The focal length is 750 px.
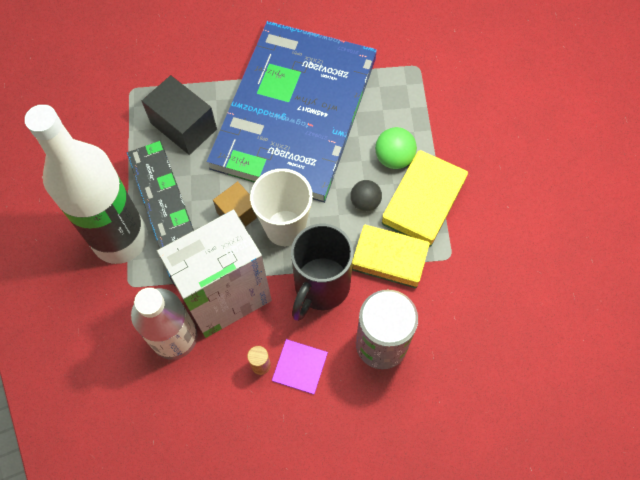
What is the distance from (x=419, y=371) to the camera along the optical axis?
3.058 feet

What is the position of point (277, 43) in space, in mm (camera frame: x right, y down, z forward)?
(-62, -289, 1096)

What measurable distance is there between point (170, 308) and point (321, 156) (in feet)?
1.036

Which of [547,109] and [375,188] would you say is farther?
[547,109]

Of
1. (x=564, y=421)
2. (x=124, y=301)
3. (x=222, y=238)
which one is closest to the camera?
(x=222, y=238)

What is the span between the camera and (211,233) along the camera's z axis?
0.828 meters

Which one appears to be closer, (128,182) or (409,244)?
(409,244)

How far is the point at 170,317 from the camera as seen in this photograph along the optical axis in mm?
839

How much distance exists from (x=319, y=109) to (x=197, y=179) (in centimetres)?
19.8

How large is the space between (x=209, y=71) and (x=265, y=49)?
0.090 meters

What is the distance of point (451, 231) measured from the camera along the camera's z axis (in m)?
1.005

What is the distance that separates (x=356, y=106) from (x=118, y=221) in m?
0.373

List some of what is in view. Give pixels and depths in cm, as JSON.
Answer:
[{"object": "ball", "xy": [395, 148], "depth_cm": 99.3}, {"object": "cylinder", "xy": [259, 360], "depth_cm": 88.9}]

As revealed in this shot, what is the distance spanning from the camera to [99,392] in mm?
925

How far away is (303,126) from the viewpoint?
104.1 centimetres

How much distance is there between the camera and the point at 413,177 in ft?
3.294

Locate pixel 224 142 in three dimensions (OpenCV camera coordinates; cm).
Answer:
(-13.2, -13.5, 103.3)

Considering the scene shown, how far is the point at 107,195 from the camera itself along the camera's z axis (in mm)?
839
